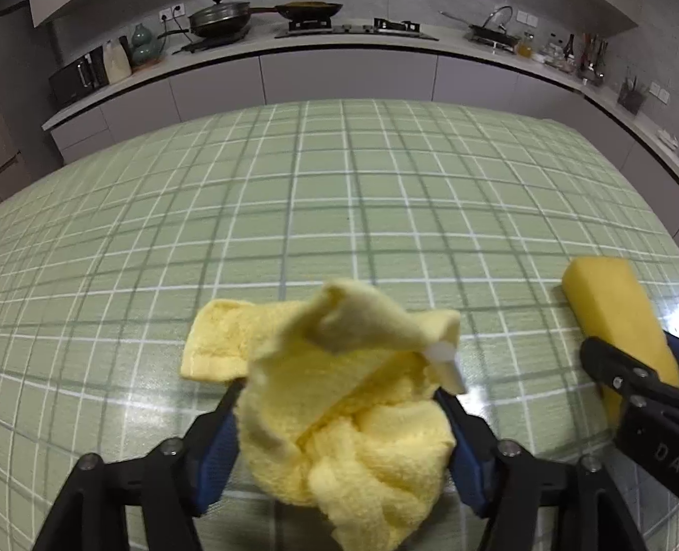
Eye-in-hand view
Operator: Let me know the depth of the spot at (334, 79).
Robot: 116.5 centimetres
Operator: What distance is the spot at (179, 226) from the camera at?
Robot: 18.0 centimetres
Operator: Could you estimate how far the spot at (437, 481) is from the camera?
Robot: 6.9 centimetres
